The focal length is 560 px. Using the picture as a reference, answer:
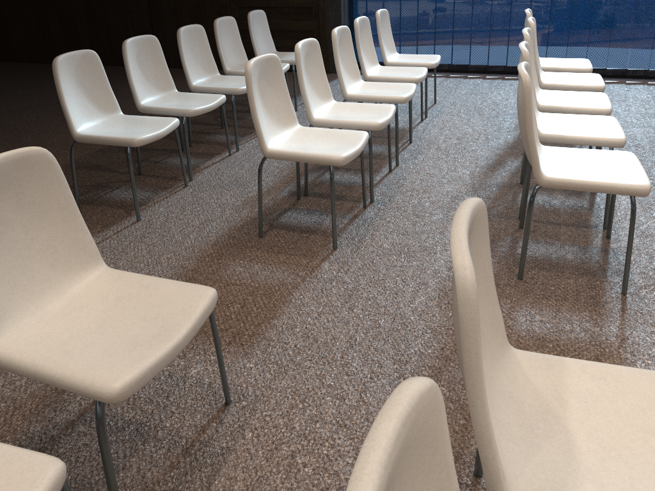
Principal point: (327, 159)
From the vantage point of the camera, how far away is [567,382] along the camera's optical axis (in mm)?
1240

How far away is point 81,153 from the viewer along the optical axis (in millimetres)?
4314

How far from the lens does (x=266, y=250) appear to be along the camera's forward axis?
279cm

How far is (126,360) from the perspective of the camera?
1351 millimetres

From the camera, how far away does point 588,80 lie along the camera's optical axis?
4.05m

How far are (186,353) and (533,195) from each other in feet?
4.99

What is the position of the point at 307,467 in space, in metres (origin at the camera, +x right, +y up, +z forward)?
(-0.06, -0.88, 1.60)

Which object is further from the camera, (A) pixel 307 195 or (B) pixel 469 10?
(B) pixel 469 10

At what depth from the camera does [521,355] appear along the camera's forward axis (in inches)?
51.6

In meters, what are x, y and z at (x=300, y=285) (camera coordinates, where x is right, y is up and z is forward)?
(-0.12, -0.56, 2.48)

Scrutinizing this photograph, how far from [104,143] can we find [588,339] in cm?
253

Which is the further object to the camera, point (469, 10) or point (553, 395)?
point (469, 10)

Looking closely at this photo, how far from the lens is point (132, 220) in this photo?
3157 millimetres

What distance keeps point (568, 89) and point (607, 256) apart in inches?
63.5

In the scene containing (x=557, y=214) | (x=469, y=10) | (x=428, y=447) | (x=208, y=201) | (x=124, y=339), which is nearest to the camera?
(x=428, y=447)

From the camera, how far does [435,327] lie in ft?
7.14

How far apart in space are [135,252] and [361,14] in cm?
470

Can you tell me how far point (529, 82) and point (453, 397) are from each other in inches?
48.8

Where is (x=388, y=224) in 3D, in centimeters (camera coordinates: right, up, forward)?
(33, -35, 301)

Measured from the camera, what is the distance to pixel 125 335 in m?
1.46

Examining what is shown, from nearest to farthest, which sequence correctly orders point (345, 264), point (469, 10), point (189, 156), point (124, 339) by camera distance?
point (124, 339) → point (345, 264) → point (189, 156) → point (469, 10)

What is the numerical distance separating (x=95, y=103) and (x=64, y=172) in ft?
2.70

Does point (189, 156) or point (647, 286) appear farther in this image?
point (189, 156)
